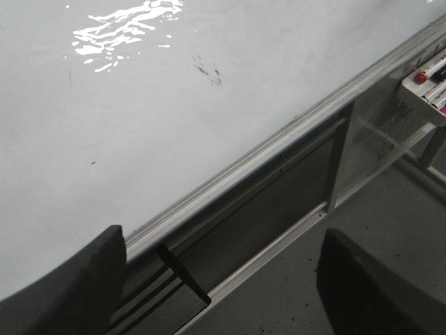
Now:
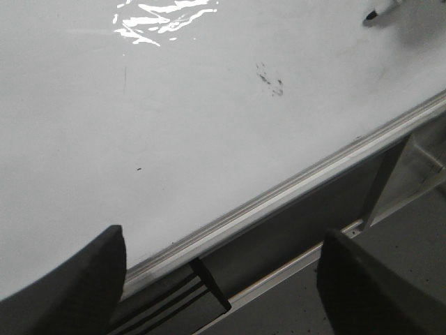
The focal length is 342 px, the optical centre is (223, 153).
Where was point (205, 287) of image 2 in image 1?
[179, 280]
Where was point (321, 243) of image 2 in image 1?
[291, 228]
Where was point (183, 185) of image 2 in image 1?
[138, 175]
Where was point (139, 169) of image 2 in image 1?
[93, 163]
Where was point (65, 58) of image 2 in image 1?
[9, 64]
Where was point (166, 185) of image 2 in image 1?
[122, 176]
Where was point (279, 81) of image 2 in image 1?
[216, 71]
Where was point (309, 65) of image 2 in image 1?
[241, 55]
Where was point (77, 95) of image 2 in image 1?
[24, 98]
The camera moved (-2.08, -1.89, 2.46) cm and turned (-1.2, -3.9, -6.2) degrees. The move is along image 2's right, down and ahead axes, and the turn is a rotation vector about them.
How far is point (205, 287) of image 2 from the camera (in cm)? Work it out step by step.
Same point in image 1: (179, 280)
Lens distortion: small
Corrected for the turn = (179, 280) rotated by (1.2, 3.9, 6.2) degrees = (190, 267)
Parallax in y = 267 - 287 = -20 px
Pixels from centre = 267 - 153 = 114 px
Depth = (focal length · move down - pixels from centre · move ahead) / parallax = (342 · (-1.89) - 114 · 2.46) / (-20) = (-646.38 - 280.44) / (-20) = -926.82 / (-20) = 46.3 cm
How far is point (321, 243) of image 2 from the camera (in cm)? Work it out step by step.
Same point in image 1: (291, 228)
Lens distortion: small
Corrected for the turn = (291, 228) rotated by (1.2, 3.9, 6.2) degrees = (307, 230)
Parallax in x = 307 - 321 = -14 px
Pixels from centre = 307 - 223 = 84 px
Depth = (focal length · move right - pixels from centre · move ahead) / parallax = (342 · (-2.08) - 84 · 2.46) / (-14) = (-711.36 - 206.64) / (-14) = -918 / (-14) = 65.6 cm
